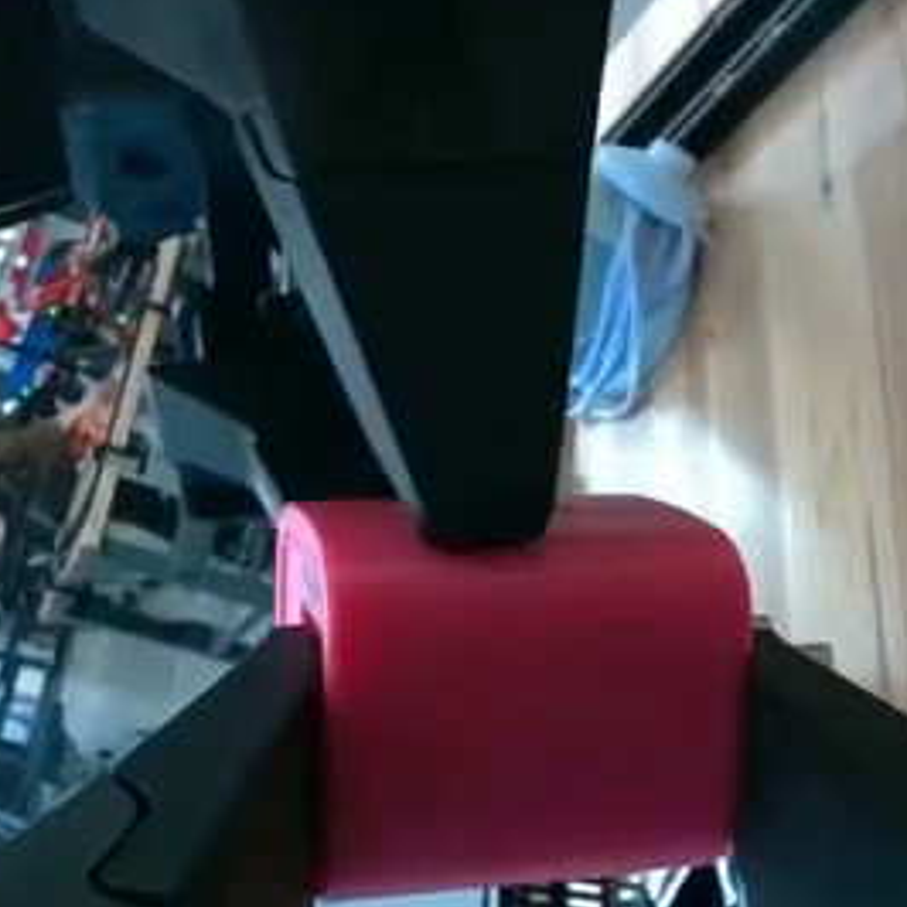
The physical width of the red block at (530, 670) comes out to 3.5 cm.
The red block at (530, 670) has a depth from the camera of 8.9 cm.
